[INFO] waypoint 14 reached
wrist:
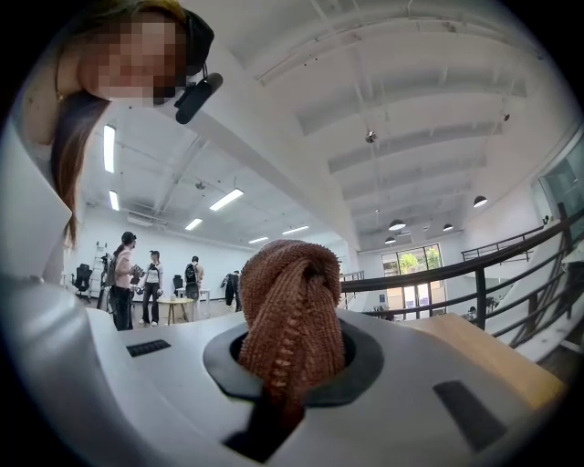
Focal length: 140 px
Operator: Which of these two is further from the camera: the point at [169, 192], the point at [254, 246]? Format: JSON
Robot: {"result": "point at [254, 246]"}
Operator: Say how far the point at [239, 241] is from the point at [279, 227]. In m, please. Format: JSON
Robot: {"result_m": 2.29}
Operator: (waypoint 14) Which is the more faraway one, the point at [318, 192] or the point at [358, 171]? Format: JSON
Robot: {"result": "point at [358, 171]"}
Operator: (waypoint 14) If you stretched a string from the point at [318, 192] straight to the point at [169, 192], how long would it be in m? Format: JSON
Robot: {"result_m": 4.64}
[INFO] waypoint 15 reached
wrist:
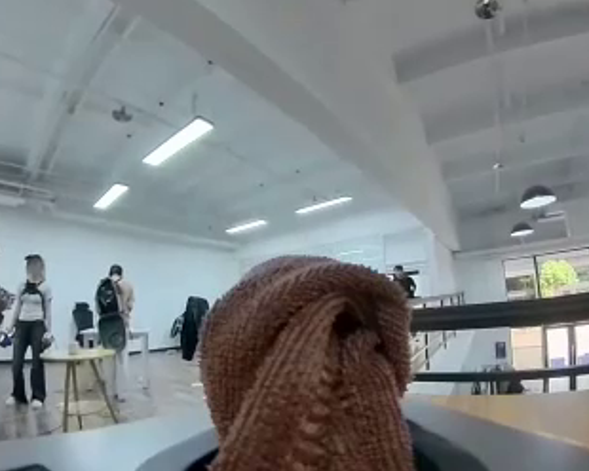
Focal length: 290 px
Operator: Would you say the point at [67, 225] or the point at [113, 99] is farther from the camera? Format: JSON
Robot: {"result": "point at [67, 225]"}
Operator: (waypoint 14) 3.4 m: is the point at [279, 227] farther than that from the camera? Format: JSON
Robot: {"result": true}
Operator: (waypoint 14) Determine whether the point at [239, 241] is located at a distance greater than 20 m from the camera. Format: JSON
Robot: {"result": false}
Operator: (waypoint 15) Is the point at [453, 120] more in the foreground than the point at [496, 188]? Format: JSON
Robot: {"result": true}
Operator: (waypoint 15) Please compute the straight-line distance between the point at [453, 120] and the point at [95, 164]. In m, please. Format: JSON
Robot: {"result_m": 6.48}
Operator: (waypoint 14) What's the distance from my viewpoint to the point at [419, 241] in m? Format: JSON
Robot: {"result_m": 5.46}
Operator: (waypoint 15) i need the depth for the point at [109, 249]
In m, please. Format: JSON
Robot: {"result_m": 6.15}
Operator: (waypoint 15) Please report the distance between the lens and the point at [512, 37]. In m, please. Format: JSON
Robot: {"result_m": 2.40}
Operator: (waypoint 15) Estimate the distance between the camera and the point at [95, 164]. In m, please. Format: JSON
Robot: {"result_m": 4.96}
